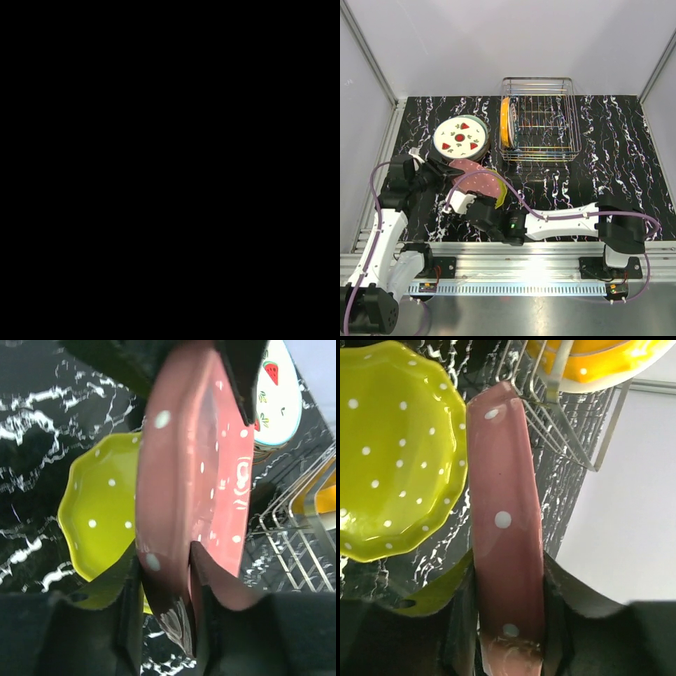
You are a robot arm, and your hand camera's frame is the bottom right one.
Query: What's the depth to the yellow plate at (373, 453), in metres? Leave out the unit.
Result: 0.244
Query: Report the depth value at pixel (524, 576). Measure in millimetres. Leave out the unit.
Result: 107
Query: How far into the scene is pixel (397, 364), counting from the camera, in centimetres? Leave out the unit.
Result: 23.2
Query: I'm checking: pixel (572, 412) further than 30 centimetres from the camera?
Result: Yes.
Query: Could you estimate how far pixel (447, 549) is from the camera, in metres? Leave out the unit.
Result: 0.396
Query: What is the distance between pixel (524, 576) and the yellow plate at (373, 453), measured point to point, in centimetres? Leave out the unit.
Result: 20.1
